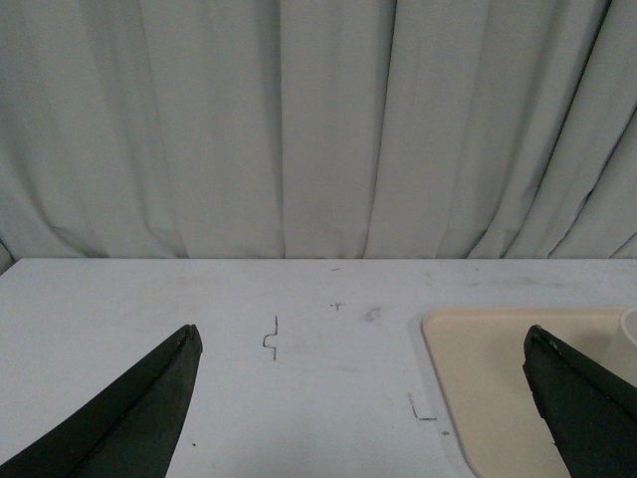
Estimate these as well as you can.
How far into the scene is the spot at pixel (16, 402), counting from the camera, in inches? Along the camera's viewing axis, the spot at pixel (16, 402) is 15.0 inches out.
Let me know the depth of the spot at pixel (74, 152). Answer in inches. The spot at pixel (74, 152) has a depth from the camera of 18.9 inches.
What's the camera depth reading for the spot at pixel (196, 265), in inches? The range from the camera to the spot at pixel (196, 265) is 23.0 inches.
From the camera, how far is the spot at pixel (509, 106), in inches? The range from the camera to the spot at pixel (509, 106) is 18.8 inches.
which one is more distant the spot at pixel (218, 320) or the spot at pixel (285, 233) When the spot at pixel (218, 320) and the spot at pixel (285, 233) are compared by camera distance, the farther is the spot at pixel (285, 233).
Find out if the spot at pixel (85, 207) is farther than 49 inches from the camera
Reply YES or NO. NO.
